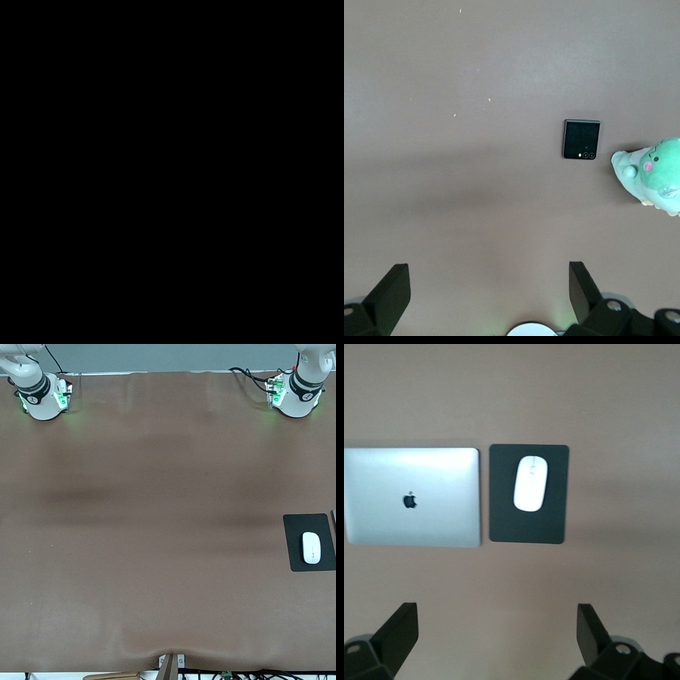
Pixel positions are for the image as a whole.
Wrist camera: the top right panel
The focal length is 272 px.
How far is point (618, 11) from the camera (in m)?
0.521
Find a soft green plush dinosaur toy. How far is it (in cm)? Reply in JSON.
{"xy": [663, 174], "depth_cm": 42.8}
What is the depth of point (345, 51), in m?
0.551
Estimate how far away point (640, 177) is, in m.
0.481
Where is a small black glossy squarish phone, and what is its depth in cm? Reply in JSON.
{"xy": [582, 139], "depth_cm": 57.2}
